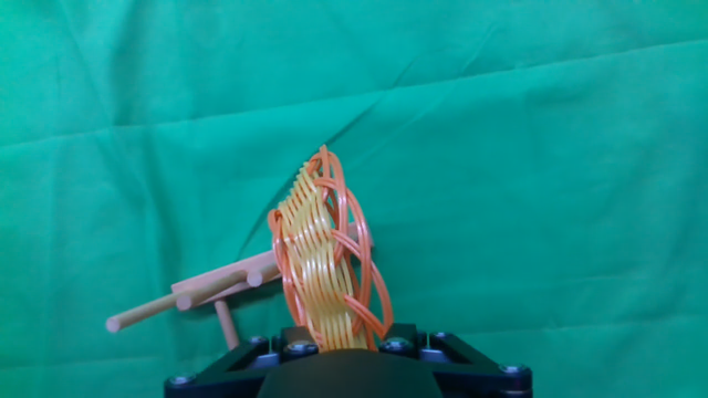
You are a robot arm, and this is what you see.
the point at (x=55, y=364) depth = 41.2 cm
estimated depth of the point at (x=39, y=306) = 41.3 cm
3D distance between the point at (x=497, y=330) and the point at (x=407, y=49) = 21.1 cm
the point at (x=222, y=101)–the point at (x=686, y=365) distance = 37.8 cm
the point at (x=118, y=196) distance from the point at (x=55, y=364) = 15.0 cm
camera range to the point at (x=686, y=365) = 33.7 cm
